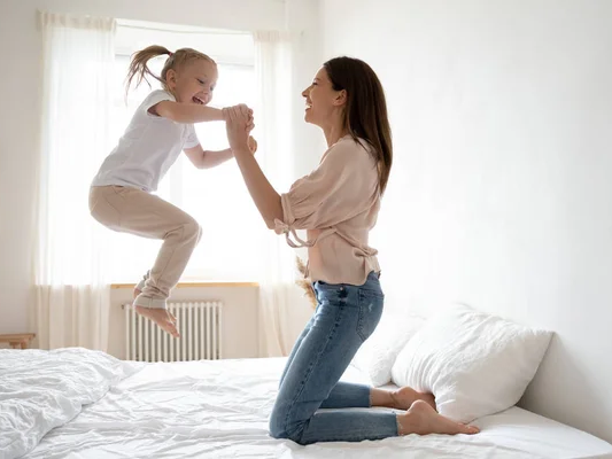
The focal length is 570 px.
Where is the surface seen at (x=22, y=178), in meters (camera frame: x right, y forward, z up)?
(-1.84, 3.73, 0.33)

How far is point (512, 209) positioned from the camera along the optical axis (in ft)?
6.47

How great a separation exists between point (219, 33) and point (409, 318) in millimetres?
2673

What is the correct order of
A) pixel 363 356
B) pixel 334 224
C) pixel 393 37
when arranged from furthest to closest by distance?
pixel 393 37 → pixel 363 356 → pixel 334 224

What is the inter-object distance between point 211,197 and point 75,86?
117 centimetres

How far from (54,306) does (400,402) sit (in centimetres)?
260

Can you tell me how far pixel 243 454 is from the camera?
1.44 m

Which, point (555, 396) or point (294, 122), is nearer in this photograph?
point (555, 396)

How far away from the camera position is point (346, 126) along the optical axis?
172 centimetres

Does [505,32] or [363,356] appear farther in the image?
[363,356]

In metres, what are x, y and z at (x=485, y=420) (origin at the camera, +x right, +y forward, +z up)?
(0.52, 1.68, -0.56)

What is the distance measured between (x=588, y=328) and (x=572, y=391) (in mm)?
205

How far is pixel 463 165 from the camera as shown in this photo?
7.51 feet

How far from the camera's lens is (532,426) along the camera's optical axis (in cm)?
158

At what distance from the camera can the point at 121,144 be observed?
187 cm

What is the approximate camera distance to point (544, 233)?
1.81 meters

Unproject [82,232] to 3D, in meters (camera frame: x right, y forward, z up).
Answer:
(-1.44, 3.71, -0.02)

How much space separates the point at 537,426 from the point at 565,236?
1.83 feet

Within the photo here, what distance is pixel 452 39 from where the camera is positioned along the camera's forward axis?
2395 millimetres

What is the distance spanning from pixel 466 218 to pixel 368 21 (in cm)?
166

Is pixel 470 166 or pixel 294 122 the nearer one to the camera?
pixel 470 166

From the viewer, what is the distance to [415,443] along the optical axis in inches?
58.3

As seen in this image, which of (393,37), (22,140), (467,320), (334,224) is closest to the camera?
(334,224)
